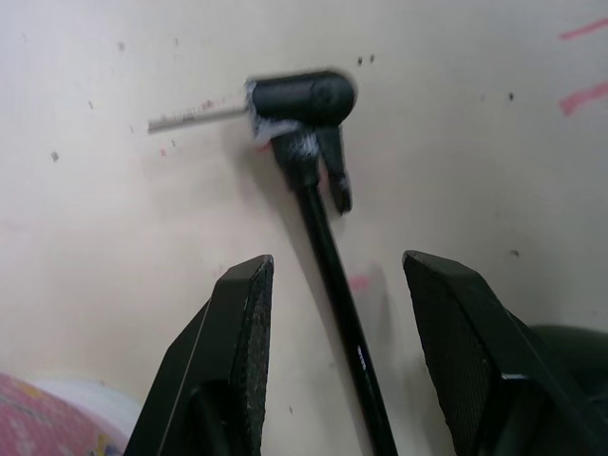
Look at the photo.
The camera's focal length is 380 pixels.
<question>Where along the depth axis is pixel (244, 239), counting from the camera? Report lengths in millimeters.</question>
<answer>About 122 mm.</answer>
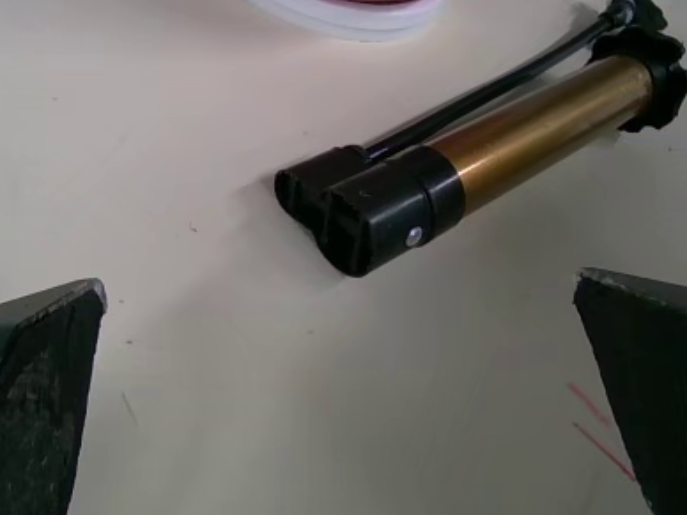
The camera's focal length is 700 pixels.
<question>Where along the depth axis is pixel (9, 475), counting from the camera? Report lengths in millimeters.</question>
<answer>About 65 mm.</answer>
